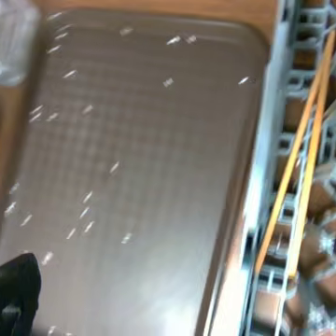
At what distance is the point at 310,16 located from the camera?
0.296m

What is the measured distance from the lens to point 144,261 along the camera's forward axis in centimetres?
34.1

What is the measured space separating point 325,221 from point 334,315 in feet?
0.279

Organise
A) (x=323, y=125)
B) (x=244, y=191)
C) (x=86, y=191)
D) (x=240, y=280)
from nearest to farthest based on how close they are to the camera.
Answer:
(x=240, y=280)
(x=323, y=125)
(x=244, y=191)
(x=86, y=191)

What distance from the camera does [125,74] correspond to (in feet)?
1.222

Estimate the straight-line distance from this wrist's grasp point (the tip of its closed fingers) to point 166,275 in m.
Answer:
0.251

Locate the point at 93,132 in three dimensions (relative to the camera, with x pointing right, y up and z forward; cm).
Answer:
(-8.9, 4.4, 37.8)

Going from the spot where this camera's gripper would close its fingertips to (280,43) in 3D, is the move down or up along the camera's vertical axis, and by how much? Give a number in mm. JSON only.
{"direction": "up", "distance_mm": 129}

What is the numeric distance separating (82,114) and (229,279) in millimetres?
260

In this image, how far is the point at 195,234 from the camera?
32.5 cm

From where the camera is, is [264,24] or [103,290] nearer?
[264,24]

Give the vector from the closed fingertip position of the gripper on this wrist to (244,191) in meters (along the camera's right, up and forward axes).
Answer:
(0.072, 0.010, 0.215)

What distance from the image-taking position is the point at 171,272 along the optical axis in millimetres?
330

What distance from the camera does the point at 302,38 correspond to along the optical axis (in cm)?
30.1

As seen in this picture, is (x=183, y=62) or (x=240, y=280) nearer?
(x=240, y=280)

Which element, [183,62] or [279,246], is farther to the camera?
[183,62]

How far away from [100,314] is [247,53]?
33.7 centimetres

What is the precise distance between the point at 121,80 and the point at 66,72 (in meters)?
0.081

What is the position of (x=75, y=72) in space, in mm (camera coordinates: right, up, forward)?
(-117, 122, 396)

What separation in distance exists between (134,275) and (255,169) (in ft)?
0.653

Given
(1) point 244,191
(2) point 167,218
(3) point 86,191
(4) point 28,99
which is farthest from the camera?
(4) point 28,99

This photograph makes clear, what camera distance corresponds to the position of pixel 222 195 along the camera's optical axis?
12.60 inches

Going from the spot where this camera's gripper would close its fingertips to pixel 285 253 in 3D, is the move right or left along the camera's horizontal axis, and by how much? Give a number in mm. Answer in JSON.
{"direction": "right", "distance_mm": 107}

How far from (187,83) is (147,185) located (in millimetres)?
125

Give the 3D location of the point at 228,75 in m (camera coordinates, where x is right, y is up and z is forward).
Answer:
(0.067, 0.103, 0.331)

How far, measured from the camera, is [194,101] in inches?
13.42

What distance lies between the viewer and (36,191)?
396mm
